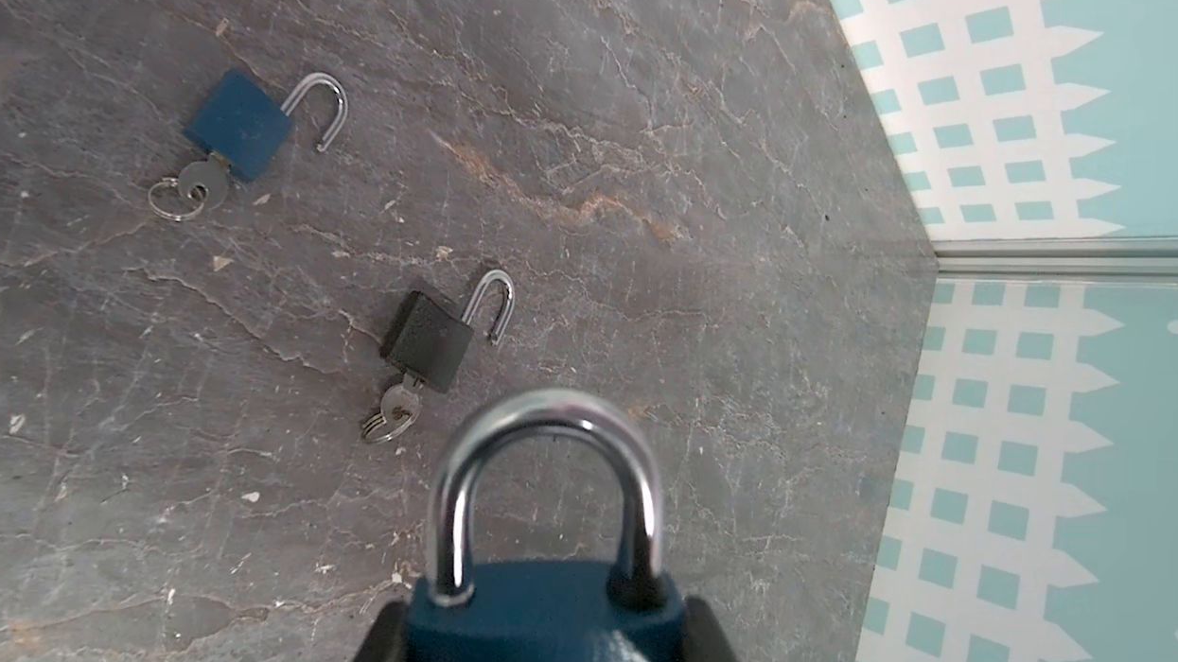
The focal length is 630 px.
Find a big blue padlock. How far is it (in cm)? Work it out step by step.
Position in the image: (537, 655)
Edges: (408, 622), (682, 622)
Size in pixels = 682 - 408 = 274 px
Physical size: about 3.5 cm
Depth = focal length * physical size / size in pixels = 630 * 3.5 / 274 = 8.0 cm
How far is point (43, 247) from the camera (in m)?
0.18
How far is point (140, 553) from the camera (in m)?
0.20
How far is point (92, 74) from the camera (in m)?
0.19
